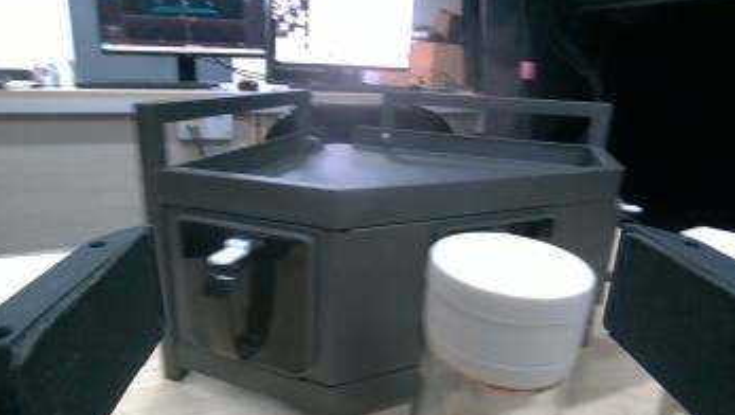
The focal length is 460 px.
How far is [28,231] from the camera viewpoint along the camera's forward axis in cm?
133.3

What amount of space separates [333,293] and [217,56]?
1.726 metres

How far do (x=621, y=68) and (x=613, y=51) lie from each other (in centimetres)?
6.5

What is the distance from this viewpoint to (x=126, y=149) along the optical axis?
1.390m

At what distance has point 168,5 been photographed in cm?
162.5

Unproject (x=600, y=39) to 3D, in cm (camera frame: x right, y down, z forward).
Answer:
(72.9, -52.9, 149.4)

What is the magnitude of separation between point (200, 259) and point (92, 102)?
1.311 meters

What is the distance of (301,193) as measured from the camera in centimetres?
23.7

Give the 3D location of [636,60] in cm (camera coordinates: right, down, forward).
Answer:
(78.8, -43.3, 140.4)

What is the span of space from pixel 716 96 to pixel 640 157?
9.54 inches

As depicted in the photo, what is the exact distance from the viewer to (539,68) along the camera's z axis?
5.057ft

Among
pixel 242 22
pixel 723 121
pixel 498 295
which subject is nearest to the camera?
pixel 498 295

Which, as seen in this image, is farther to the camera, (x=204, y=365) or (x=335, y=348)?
(x=204, y=365)

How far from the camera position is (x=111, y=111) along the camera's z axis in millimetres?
1336

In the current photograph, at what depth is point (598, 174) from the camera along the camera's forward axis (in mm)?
290

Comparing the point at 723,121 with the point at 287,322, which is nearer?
the point at 287,322

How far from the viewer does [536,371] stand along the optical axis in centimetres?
16.5
